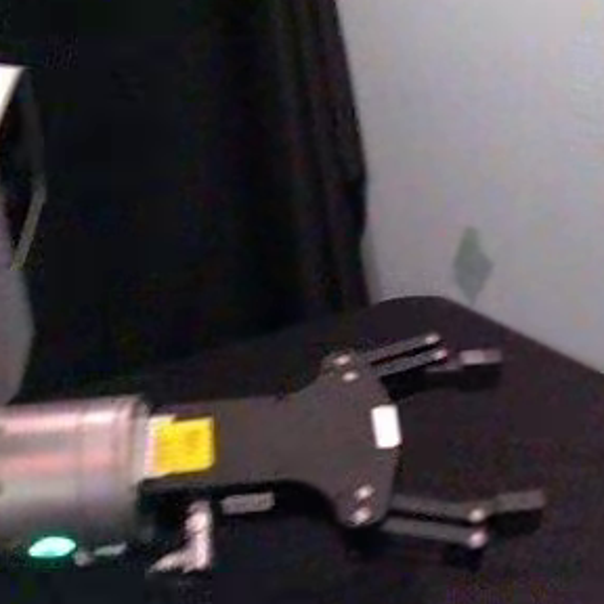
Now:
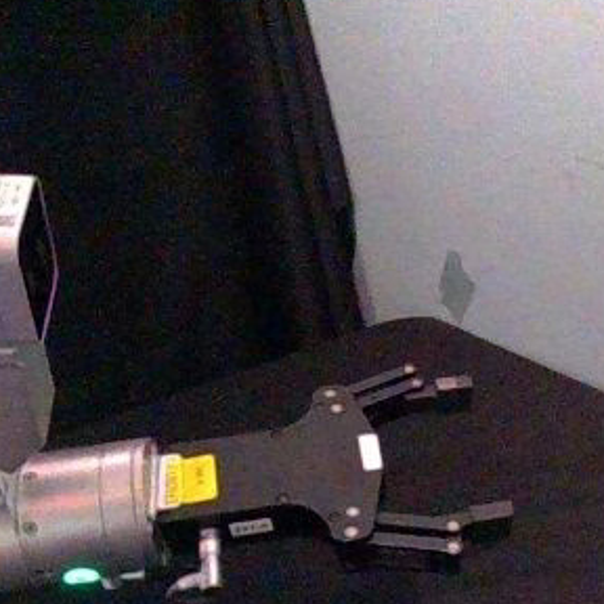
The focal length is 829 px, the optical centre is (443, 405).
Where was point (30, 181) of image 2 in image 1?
[11, 75]
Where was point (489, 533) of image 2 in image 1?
[518, 526]
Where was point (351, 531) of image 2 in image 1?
[361, 514]
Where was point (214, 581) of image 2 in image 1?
[202, 563]
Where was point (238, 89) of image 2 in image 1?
[253, 46]
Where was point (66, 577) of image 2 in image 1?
[33, 548]
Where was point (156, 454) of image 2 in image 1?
[145, 414]
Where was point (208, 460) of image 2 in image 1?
[204, 425]
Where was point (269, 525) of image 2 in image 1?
[268, 502]
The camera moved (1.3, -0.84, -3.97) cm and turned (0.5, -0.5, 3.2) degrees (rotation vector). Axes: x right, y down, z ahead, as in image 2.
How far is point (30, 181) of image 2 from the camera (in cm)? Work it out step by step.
Match in image 1: (11, 75)
Lens distortion: small
Corrected for the turn = (11, 75) rotated by (-0.5, 0.5, -3.2) degrees = (4, 109)
Shift in y = 109 − 181 = -72 px
Pixels from centre = 109 − 405 = -296 px
Depth = (focal length × move down − pixels from centre × move ahead) / shift = (829 × (-0.84) − (-296) × (-3.97)) / (-72) = (-696.36 − 1175.12) / (-72) = -1871.48 / (-72) = 26.0 cm
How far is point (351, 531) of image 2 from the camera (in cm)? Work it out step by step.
Match in image 1: (361, 514)
Lens distortion: small
Corrected for the turn = (361, 514) rotated by (-0.5, 0.5, -3.2) degrees = (375, 525)
Shift in x = 375 − 351 = 24 px
Pixels from centre = 375 − 443 = -68 px
Depth = (focal length × move right − pixels from centre × move ahead) / shift = (829 × 1.3 − (-68) × (-3.97)) / 24 = (1077.7 − 269.96) / 24 = 807.74 / 24 = 33.7 cm
